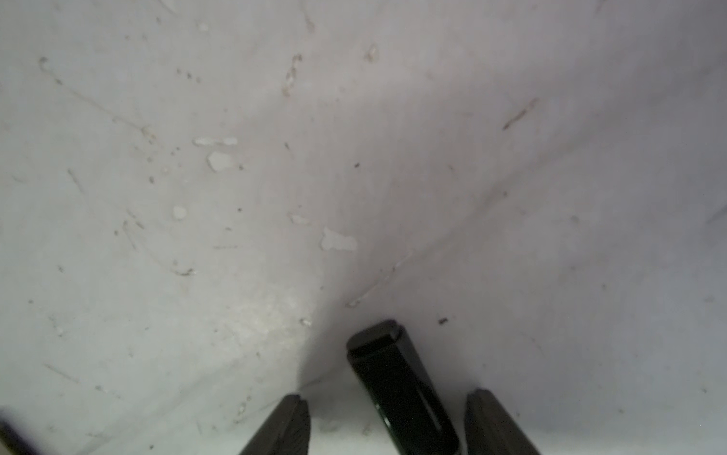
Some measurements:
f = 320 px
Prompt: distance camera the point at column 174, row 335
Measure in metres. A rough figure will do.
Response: 0.10 metres

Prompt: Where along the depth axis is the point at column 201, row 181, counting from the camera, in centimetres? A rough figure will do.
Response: 9 centimetres

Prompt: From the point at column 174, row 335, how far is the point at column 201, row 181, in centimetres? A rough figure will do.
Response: 4 centimetres

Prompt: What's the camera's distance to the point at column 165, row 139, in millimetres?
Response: 85 millimetres

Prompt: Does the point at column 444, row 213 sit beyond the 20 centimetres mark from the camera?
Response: No

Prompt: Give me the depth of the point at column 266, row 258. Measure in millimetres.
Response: 90 millimetres

